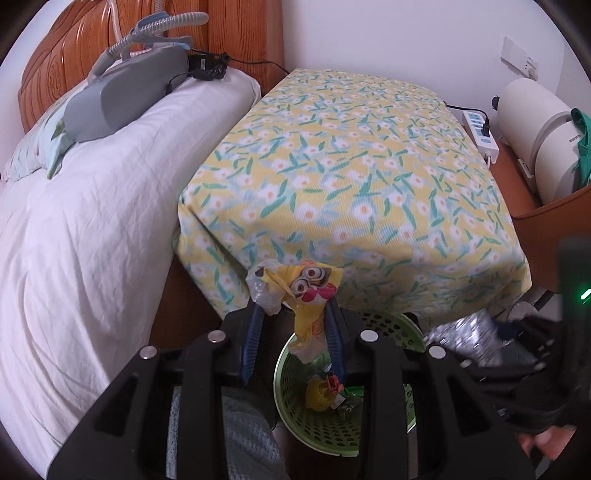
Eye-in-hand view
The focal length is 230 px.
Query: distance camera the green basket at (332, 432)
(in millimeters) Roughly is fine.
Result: About 304mm from the camera.
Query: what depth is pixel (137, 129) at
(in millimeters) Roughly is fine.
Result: Roughly 205mm from the viewpoint.
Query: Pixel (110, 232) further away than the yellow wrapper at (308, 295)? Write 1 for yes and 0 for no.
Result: 1
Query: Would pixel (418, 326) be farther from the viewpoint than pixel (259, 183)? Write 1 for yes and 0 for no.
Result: 1
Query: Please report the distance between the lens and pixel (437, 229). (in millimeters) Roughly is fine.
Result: That's 177mm.
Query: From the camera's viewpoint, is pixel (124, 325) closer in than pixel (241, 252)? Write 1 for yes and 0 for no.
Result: 1
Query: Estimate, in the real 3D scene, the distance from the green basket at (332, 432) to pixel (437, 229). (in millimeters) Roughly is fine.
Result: Approximately 392mm.
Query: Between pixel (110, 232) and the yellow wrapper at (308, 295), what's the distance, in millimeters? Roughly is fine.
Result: approx 177mm
